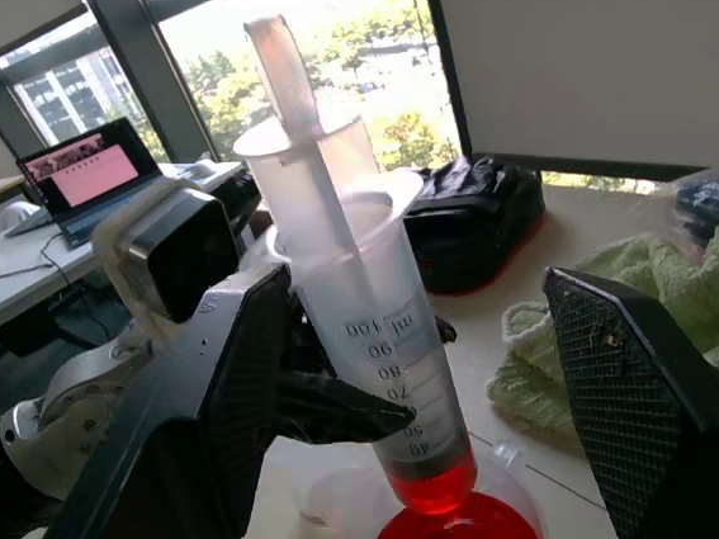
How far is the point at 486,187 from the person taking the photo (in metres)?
0.602

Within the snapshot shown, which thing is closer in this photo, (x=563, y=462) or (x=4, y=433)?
(x=4, y=433)

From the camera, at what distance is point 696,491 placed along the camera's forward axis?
0.202ft

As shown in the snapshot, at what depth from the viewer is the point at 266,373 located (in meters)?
0.085

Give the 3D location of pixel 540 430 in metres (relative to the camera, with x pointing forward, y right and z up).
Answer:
(0.370, 0.133, -0.118)

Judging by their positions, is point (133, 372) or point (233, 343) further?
point (133, 372)

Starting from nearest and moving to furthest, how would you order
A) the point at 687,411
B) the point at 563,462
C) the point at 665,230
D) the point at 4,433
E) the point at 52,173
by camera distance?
the point at 687,411, the point at 4,433, the point at 563,462, the point at 665,230, the point at 52,173

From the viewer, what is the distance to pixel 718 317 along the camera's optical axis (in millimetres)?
329

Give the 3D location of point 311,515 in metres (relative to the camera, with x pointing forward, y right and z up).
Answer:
(0.355, -0.034, -0.172)

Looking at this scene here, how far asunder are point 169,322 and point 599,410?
0.491 feet

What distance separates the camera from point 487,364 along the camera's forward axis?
17.63 inches

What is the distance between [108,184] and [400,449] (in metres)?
1.259

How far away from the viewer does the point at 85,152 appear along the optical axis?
1.192 m

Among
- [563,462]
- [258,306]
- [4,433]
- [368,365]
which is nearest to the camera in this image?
[258,306]

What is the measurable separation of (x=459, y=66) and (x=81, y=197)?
92.2cm

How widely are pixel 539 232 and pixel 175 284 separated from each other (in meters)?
0.515

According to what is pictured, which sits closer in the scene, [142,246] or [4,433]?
[142,246]

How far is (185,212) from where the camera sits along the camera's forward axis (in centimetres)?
17.1

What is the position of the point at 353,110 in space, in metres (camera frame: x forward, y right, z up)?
(0.128, -0.002, 0.040)

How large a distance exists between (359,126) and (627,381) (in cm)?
8.4

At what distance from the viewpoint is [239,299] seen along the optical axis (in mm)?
81

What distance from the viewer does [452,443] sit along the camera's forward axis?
0.175 meters
